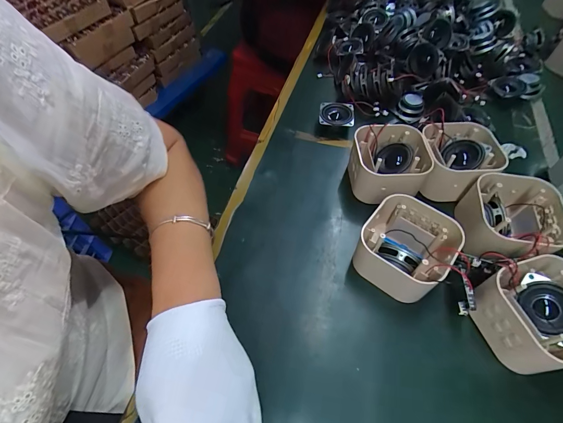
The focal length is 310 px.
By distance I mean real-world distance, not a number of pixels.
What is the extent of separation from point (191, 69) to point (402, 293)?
1261 mm

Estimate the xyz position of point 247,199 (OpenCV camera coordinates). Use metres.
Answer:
(-0.046, -0.017, 0.416)

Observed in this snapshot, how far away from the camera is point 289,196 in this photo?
40.2 centimetres

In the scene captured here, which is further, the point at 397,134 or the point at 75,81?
the point at 397,134

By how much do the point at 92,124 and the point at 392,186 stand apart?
316 millimetres

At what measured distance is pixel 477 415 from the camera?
0.272 m

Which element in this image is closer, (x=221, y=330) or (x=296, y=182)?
(x=221, y=330)

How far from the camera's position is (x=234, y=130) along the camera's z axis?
1.289 m

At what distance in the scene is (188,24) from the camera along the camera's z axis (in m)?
1.302

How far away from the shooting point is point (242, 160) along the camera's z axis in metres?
1.333

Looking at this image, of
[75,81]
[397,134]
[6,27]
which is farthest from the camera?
[397,134]

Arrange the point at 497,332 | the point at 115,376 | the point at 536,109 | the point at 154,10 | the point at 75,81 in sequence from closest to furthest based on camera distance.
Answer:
the point at 75,81
the point at 497,332
the point at 115,376
the point at 536,109
the point at 154,10

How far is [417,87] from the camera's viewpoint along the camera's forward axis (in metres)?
0.500

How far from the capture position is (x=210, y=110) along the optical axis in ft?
4.253

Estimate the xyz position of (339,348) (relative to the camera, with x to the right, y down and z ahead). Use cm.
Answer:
(5.8, 13.8, 30.8)

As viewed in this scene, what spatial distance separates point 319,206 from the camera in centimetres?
39.4

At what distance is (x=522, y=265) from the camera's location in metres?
0.306

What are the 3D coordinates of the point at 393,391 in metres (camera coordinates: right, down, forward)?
(0.104, 0.167, 0.284)

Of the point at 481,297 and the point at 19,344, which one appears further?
the point at 481,297

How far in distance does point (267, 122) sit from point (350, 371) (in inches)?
14.51

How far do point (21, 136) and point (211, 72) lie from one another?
118.2 cm

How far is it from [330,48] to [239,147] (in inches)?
30.40

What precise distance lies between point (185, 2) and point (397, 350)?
1.495m
